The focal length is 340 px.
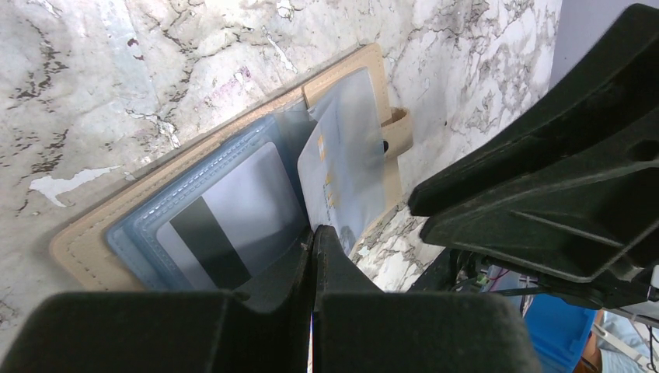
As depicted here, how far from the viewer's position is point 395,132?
0.629 ft

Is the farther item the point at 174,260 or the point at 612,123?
the point at 612,123

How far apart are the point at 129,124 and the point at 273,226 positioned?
63 millimetres

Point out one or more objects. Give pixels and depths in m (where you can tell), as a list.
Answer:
- striped card [226,225]: 0.119 m
- clear sleeve [350,148]

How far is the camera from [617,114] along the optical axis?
13.8cm

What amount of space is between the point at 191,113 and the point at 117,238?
0.152ft

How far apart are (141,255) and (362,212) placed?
4.81 inches

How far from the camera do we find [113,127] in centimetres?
9.8

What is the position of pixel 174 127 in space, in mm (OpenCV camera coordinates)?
(-53, -21, 111)

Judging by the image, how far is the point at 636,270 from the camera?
14.4 cm

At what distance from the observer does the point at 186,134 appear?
115mm

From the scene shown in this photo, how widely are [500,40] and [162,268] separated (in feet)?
1.144

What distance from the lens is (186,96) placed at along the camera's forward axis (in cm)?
11.2

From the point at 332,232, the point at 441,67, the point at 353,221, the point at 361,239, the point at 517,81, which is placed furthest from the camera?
the point at 517,81

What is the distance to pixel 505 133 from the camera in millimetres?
148

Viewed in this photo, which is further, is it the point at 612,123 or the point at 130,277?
the point at 612,123

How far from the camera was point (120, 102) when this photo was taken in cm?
9.8

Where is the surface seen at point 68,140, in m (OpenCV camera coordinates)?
(-0.072, -0.014, 0.091)
